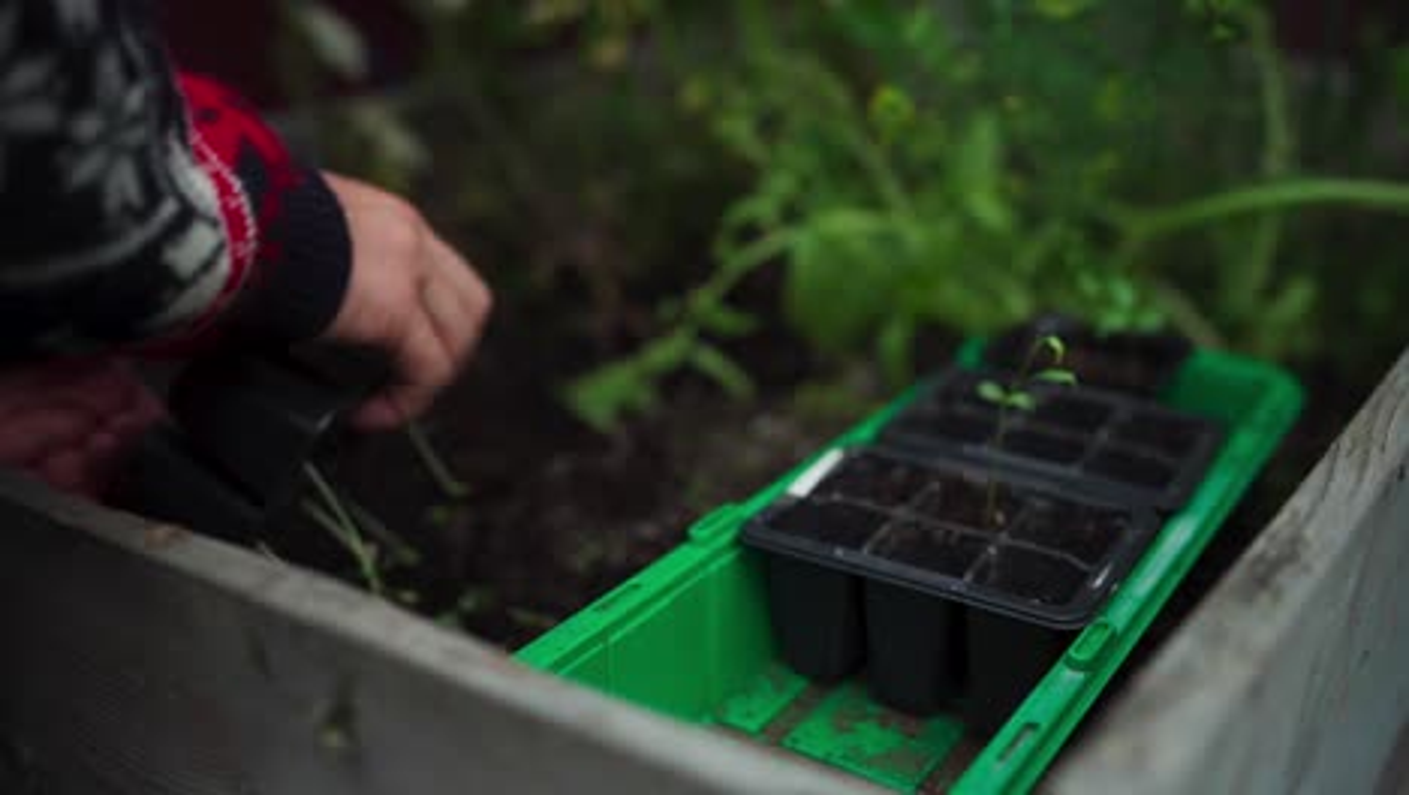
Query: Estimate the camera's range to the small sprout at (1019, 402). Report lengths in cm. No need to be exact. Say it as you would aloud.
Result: seventy-two centimetres
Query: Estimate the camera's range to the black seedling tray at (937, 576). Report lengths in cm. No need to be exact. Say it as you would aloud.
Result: seventy-one centimetres
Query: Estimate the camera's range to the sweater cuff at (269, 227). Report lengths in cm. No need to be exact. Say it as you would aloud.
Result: sixty-four centimetres
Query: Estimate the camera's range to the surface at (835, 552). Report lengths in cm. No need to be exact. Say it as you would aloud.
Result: seventy-three centimetres
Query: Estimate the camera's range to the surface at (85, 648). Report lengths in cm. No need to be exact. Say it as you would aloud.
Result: sixty-four centimetres
